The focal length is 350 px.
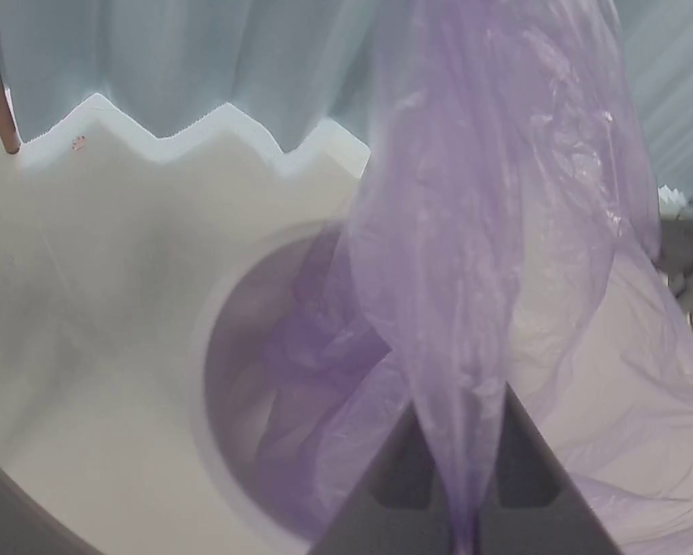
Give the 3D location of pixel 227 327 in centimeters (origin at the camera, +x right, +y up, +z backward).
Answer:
(-7.3, -3.1, -22.4)

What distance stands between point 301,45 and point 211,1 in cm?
13.1

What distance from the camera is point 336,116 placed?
1.983ft

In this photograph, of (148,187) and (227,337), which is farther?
(148,187)

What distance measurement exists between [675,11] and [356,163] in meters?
0.755

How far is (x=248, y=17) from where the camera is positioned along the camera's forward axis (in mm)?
419

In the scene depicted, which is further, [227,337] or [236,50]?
[236,50]

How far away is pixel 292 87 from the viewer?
468 mm

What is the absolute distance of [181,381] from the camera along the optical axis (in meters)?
0.411

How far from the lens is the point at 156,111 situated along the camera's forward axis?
447 mm

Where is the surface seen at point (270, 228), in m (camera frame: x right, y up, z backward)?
(-0.115, 0.070, -0.533)

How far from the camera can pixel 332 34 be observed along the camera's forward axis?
1.244ft

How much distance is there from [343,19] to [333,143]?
0.283m

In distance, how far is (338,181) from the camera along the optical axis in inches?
24.30

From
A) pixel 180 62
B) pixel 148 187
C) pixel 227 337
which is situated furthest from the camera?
pixel 148 187

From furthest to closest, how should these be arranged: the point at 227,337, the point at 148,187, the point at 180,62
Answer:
the point at 148,187 > the point at 180,62 > the point at 227,337

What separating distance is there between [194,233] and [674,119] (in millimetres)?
1285

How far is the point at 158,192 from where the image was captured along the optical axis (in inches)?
19.24

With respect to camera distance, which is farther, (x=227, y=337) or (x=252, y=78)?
(x=252, y=78)

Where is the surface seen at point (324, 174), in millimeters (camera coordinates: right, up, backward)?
(-44, 179, -613)

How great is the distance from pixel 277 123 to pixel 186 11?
223mm

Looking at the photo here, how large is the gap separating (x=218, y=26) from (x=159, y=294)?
1.138 ft

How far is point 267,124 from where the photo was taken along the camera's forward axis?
54.6 centimetres
